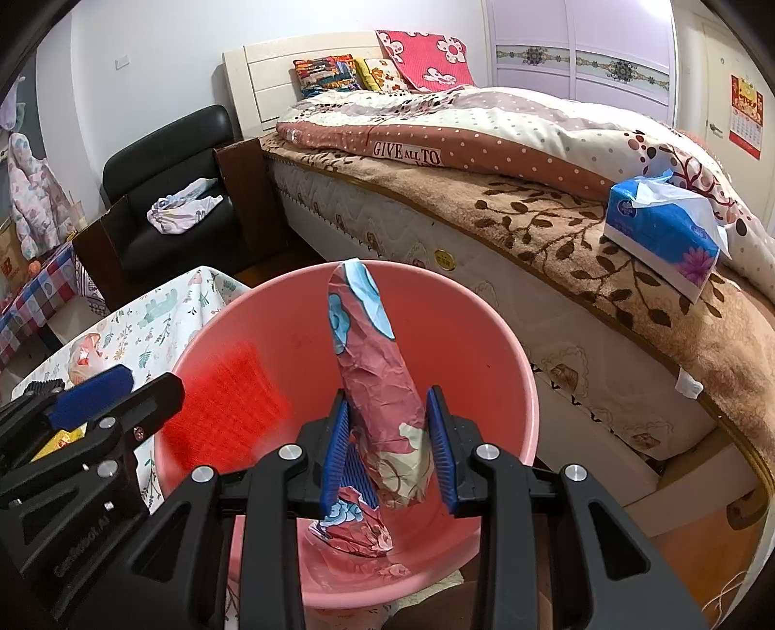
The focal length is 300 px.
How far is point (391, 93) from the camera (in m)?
1.289
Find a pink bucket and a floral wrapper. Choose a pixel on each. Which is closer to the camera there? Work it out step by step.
Pink bucket: at (456, 344), depth ≈ 20.6 cm
Floral wrapper: at (386, 405), depth ≈ 10.7 cm
Comparison: 10.7 < 20.6
Closer: floral wrapper
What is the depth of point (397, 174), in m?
0.468
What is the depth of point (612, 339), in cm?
25.7
